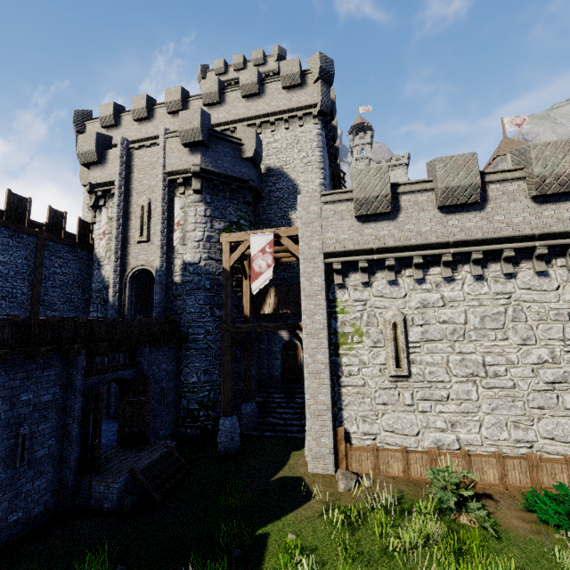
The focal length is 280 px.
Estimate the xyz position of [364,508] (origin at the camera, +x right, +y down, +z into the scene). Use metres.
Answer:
(2.34, 6.54, 8.35)

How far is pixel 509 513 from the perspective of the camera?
823 cm

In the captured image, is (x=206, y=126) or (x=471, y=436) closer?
(x=471, y=436)

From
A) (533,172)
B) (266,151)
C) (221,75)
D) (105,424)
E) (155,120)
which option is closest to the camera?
(533,172)

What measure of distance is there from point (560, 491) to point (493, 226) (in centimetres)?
828

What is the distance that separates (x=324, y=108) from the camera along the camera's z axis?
19219 mm

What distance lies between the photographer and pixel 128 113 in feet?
74.6

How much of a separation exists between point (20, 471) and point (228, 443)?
6718mm

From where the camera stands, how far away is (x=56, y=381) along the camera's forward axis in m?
8.73

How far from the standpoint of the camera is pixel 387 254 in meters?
11.0

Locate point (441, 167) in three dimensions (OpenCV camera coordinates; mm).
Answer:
(5694, -4267, 10383)

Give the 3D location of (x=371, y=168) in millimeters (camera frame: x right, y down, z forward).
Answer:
(3337, -4467, 10953)

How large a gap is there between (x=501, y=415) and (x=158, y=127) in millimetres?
26811

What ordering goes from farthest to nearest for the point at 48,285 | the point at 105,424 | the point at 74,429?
the point at 48,285, the point at 105,424, the point at 74,429

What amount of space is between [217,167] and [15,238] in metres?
10.7

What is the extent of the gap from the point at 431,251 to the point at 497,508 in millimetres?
8219

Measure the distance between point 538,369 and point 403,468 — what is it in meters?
5.74

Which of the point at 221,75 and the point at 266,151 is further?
the point at 221,75

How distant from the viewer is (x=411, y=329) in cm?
1083

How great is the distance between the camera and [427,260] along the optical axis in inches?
434

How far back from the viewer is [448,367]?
10375 mm

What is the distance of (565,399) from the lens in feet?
31.1

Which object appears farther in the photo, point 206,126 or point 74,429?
point 206,126
